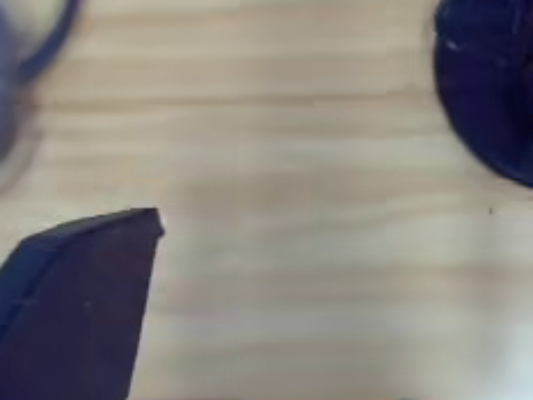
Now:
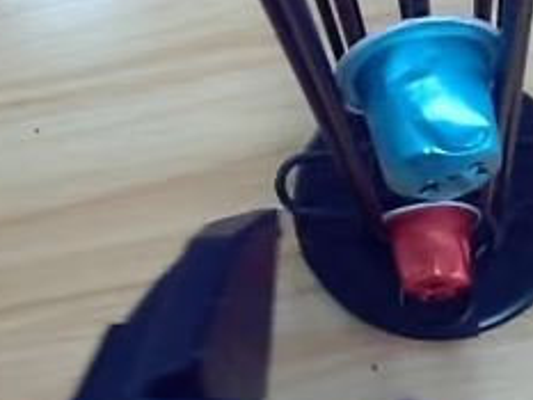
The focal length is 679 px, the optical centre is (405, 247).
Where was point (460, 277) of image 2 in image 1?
out of view
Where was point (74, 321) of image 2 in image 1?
[210, 123]
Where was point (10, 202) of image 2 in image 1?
out of view
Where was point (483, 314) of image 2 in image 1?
out of view
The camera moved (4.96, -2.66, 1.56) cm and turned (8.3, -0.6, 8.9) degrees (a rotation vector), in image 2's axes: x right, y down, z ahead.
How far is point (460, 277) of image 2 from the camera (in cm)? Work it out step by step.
Same point in image 1: out of view, so can't triangulate
Depth ≈ 22.3 cm
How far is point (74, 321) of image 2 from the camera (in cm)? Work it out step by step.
Same point in image 1: (210, 123)
Lens distortion: small
Without the rotation = (210, 123) rotated by (-8.3, 0.6, -8.9) degrees = (211, 253)
Parallax in x = 211 − 74 = 137 px
Pixels from centre = 211 − 405 = -194 px
Depth = (focal length × move right − pixels from centre × move ahead) ÷ parallax = (679 × 4.96 − (-194) × 1.56) ÷ 137 = (3367.84 − (-302.64)) ÷ 137 = 3670.48 ÷ 137 = 26.8 cm
